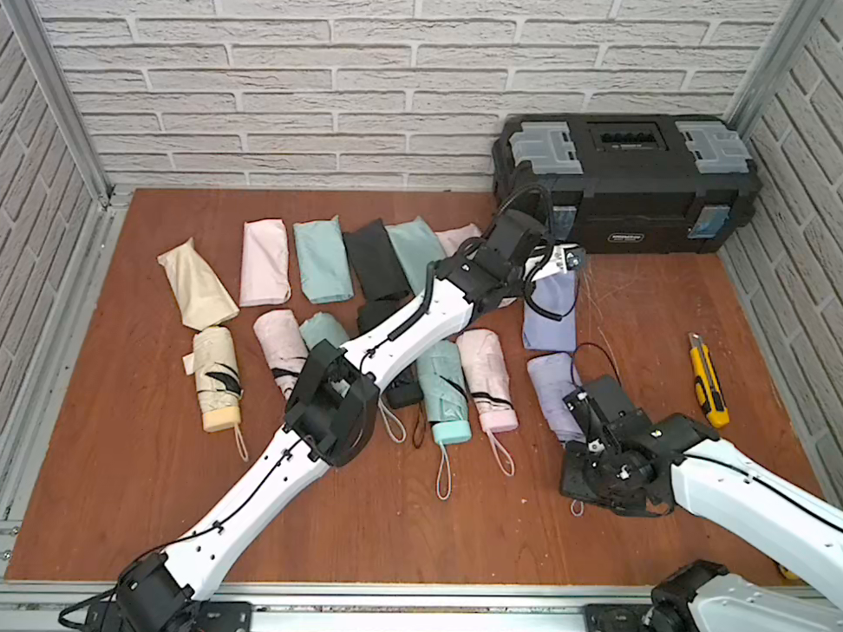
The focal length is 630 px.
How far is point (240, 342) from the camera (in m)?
1.014
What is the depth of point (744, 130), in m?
1.110
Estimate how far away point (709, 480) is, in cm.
56.2
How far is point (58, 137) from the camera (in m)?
1.113
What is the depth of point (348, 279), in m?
1.080
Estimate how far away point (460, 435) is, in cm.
90.3
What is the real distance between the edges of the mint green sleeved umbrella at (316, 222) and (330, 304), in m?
0.168
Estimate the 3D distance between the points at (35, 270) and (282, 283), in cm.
40.5
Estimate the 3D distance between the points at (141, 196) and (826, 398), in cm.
120.8
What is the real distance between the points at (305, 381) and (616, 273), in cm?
65.8
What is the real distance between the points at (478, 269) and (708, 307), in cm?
50.4
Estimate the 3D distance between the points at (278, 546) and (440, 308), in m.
0.383
